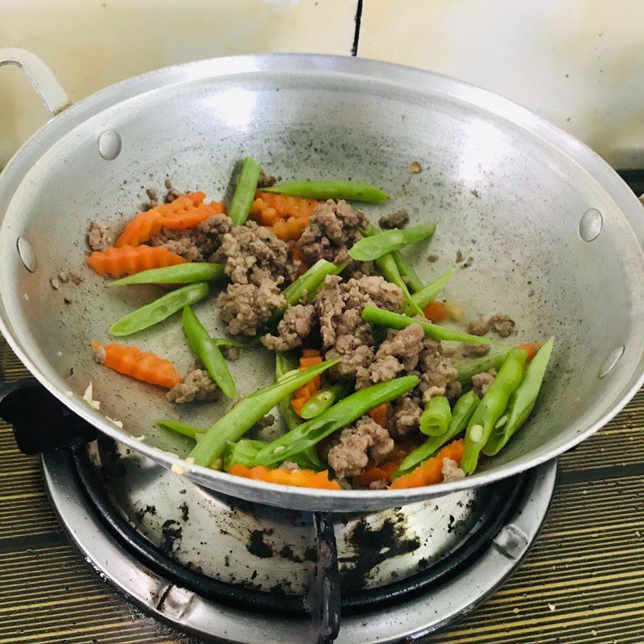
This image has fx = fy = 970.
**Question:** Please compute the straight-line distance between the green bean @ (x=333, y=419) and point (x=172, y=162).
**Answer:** about 0.158 m

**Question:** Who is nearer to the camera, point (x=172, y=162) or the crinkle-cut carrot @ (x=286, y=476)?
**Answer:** the crinkle-cut carrot @ (x=286, y=476)

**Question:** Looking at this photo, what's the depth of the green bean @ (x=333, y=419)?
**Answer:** about 0.389 m

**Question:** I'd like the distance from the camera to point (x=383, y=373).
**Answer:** about 0.398 m

